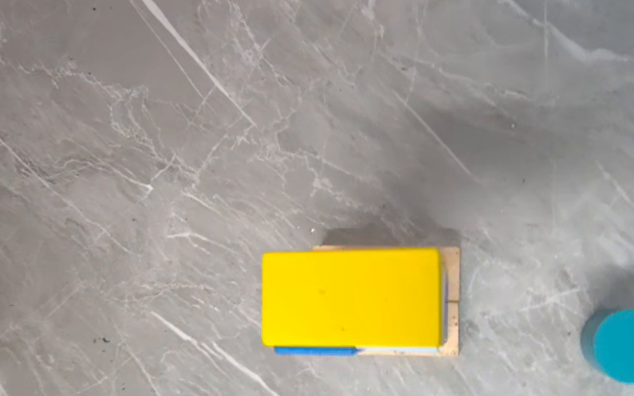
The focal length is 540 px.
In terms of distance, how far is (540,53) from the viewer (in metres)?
0.27

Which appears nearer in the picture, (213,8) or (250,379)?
(250,379)

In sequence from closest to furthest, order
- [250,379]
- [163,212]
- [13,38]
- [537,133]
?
[537,133] < [250,379] < [163,212] < [13,38]

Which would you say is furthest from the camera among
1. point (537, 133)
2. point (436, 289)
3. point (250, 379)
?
point (250, 379)

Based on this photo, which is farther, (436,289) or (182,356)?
(182,356)

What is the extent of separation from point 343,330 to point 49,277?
0.766 ft

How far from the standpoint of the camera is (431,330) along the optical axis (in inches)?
6.46

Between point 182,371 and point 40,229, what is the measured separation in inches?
4.74

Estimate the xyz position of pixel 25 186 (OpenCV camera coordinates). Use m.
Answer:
(-0.171, -0.003, 0.353)

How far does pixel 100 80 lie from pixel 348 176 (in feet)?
0.53

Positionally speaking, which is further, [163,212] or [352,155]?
[163,212]

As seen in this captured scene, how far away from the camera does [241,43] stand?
1.064ft

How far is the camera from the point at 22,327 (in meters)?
0.34

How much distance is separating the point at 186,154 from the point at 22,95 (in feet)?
0.38

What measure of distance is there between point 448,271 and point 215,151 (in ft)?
0.48

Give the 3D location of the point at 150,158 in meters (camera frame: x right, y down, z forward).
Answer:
(-0.092, -0.018, 0.330)

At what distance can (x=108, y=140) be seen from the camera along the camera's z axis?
1.118 feet

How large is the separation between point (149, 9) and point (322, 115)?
0.400 ft

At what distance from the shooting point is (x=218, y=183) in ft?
1.03

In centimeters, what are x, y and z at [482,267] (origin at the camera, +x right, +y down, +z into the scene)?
(8.4, 3.3, 26.2)

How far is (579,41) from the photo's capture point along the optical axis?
0.875 feet

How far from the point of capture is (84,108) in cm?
34.9

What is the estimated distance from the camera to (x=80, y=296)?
1.082ft
